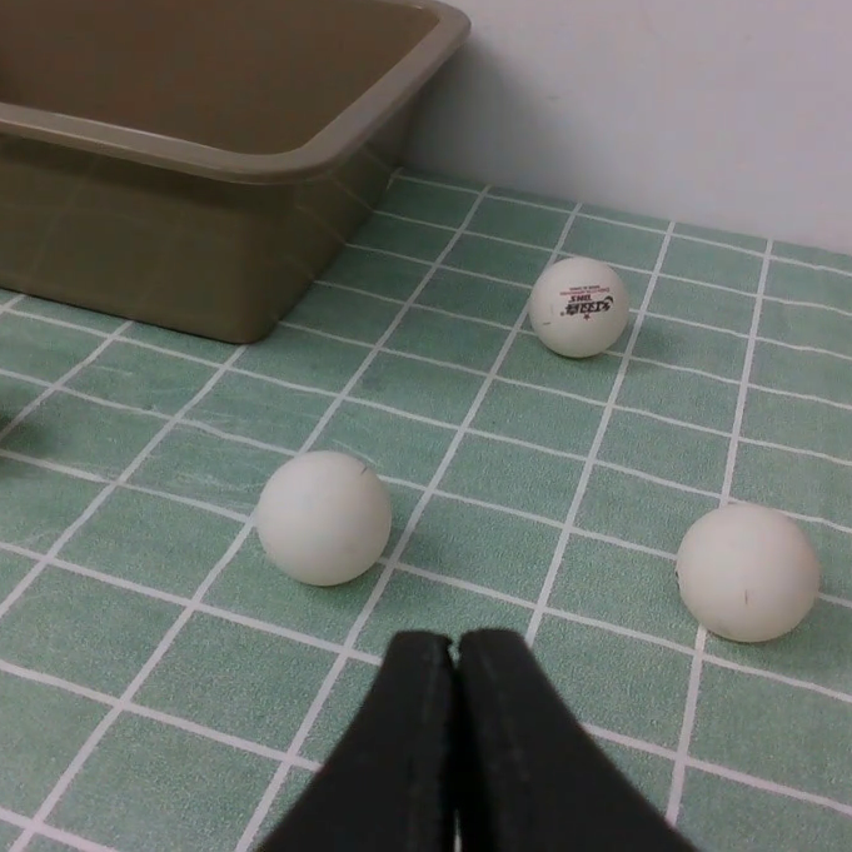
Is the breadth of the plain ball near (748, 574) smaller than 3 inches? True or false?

true

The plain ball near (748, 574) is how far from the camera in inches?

12.7 inches

